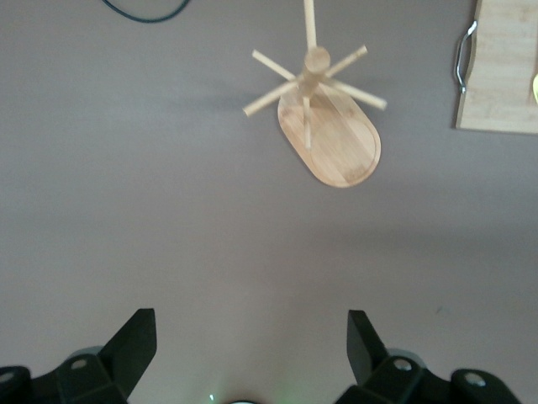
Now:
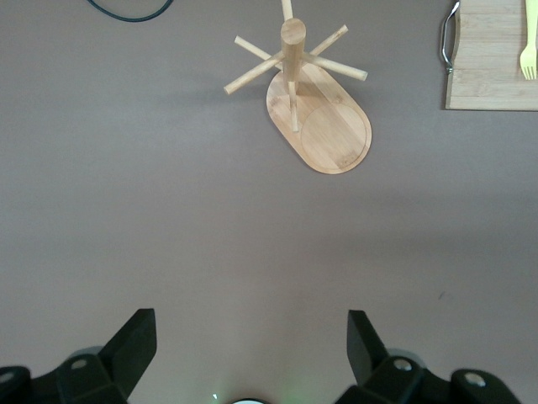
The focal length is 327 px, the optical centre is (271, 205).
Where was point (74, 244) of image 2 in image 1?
[77, 243]
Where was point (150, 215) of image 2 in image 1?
[155, 219]
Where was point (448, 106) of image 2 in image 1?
[458, 125]
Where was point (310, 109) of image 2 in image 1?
[321, 122]
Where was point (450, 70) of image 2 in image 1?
[463, 90]
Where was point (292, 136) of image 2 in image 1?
[301, 148]
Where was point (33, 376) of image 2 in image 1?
on the gripper
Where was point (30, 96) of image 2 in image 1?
[38, 93]
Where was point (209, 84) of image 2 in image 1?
[221, 90]
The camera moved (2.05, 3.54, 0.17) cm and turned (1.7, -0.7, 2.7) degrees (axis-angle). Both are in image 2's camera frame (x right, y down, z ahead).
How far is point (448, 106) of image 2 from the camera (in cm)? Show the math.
In image 1: (458, 125)
Lens distortion: small
Without the rotation = (458, 125) rotated by (-1.7, 0.7, -2.7) degrees = (458, 126)
Shift in y = 126 − 106 = 20 px
Pixels from centre = 126 − 205 = -79 px
Depth = (focal length × move down − pixels from centre × move ahead) / shift = (327 × 3.54 − (-79) × 0.17) / 20 = (1157.58 − (-13.43)) / 20 = 1171.01 / 20 = 58.6 cm
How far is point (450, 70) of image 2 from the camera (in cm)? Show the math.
In image 1: (463, 90)
Lens distortion: small
Without the rotation = (463, 90) rotated by (-1.7, 0.7, -2.7) degrees = (461, 91)
Shift in y = 91 − 70 = 21 px
Pixels from centre = 91 − 205 = -114 px
Depth = (focal length × move down − pixels from centre × move ahead) / shift = (327 × 3.54 − (-114) × 0.17) / 21 = (1157.58 − (-19.38)) / 21 = 1176.96 / 21 = 56.0 cm
